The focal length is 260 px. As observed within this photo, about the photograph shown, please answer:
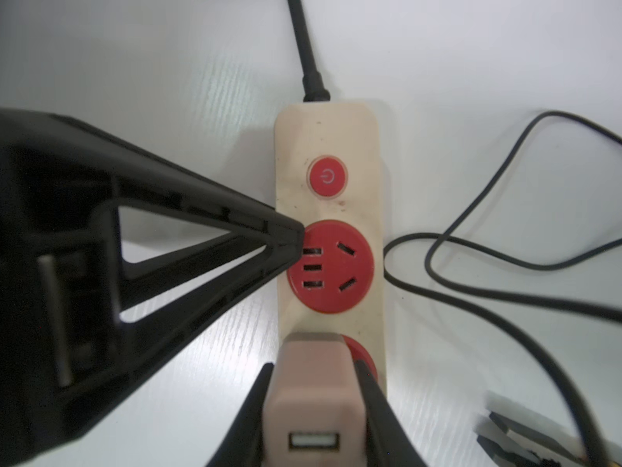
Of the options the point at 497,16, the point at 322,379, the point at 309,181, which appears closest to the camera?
the point at 322,379

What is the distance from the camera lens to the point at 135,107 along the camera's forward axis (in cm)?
13.4

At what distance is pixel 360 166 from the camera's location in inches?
4.15

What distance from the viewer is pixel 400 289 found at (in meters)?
0.134

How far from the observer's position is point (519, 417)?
135 millimetres

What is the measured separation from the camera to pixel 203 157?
134mm

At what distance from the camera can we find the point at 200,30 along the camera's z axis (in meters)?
0.134

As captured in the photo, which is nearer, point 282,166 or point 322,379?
point 322,379

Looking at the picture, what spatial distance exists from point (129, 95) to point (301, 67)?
0.090 meters

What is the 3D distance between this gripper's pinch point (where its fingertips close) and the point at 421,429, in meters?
0.081

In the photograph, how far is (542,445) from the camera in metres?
0.125

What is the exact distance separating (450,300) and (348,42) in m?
0.134

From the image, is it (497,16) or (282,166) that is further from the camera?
(497,16)

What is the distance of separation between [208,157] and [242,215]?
0.248 feet

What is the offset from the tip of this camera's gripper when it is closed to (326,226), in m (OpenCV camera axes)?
(0.005, -0.052, 0.008)

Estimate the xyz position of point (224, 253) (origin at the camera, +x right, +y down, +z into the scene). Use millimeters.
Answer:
(-34, 7, 103)

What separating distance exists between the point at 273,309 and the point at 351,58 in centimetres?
12.7

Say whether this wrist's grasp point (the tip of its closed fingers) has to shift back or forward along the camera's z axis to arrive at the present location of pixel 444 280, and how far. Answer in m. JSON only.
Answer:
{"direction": "forward", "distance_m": 0.038}

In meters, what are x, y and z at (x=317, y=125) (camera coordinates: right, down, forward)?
(0.003, -0.041, 0.104)

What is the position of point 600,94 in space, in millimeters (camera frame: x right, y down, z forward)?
(149, -67, 132)

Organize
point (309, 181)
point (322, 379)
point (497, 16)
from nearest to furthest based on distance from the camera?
point (322, 379), point (309, 181), point (497, 16)

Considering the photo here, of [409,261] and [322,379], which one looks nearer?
[322,379]

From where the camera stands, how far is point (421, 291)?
0.134 m

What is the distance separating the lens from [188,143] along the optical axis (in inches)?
5.28

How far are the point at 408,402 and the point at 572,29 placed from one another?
0.197 meters

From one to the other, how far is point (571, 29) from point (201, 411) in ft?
0.867

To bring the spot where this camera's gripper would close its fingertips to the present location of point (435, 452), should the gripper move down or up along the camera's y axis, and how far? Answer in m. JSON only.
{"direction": "down", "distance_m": 0.055}
